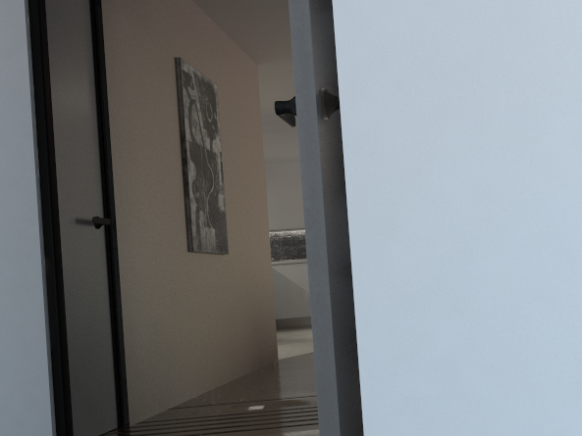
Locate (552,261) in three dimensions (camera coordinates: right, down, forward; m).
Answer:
(0.31, 0.05, 1.01)

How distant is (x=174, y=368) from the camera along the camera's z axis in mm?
4862

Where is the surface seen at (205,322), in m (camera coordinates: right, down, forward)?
(-0.52, 0.65, 5.48)

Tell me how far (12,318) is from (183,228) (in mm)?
2672

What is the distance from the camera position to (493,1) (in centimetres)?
104

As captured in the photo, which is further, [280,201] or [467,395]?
[280,201]

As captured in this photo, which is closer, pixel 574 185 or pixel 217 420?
pixel 574 185

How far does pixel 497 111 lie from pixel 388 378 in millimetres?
353

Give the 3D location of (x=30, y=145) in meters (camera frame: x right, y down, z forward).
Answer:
(-0.72, -0.20, 2.61)

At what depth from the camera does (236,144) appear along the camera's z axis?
658 cm

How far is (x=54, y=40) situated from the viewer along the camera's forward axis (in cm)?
396

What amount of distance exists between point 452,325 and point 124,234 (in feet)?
11.4

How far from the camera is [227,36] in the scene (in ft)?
21.7

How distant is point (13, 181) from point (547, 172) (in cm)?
192

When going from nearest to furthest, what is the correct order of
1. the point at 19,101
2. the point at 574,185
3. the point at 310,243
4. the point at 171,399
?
the point at 574,185 → the point at 310,243 → the point at 19,101 → the point at 171,399

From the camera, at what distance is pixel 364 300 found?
1053mm

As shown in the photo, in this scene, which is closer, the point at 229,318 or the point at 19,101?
the point at 19,101

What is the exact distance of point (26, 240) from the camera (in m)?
2.59

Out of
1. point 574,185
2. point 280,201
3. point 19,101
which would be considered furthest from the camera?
point 280,201

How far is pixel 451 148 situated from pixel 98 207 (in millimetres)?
3355

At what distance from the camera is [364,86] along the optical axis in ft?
3.51

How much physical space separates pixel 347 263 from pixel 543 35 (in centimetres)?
96

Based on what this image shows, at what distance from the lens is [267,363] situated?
6.93 meters
